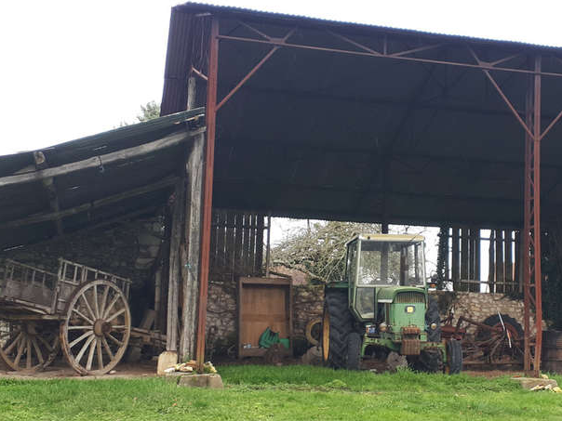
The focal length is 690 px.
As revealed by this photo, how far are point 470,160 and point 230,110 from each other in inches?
223

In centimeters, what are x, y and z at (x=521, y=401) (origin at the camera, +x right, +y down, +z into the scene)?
(306, 244, 837)

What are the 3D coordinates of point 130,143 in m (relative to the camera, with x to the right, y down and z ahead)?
(-2.09, -0.94, 10.24)

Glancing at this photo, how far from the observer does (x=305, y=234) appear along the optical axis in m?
25.4

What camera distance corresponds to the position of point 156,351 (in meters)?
13.8

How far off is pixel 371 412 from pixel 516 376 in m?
4.36

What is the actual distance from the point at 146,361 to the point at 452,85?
7.76 m

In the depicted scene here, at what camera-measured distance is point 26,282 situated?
10404mm

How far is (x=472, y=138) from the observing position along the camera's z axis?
1497 centimetres

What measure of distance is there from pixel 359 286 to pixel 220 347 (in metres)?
4.62

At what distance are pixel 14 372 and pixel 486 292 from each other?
10910 millimetres

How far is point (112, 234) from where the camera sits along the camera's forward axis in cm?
1495

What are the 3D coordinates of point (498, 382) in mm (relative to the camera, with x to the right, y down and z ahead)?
(3241, 2575, 9886)

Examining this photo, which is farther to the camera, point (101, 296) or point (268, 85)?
point (268, 85)

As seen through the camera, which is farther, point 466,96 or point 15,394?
point 466,96

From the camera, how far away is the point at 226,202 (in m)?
16.2

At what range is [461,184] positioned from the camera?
16.3 m

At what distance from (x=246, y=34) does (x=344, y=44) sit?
172 cm

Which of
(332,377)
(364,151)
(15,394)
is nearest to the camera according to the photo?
(15,394)

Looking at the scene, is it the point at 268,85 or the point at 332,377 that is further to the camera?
the point at 268,85

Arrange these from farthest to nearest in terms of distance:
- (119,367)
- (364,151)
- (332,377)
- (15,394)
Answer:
(364,151), (119,367), (332,377), (15,394)

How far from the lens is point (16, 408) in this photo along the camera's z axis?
7458mm

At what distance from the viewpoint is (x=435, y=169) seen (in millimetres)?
16010
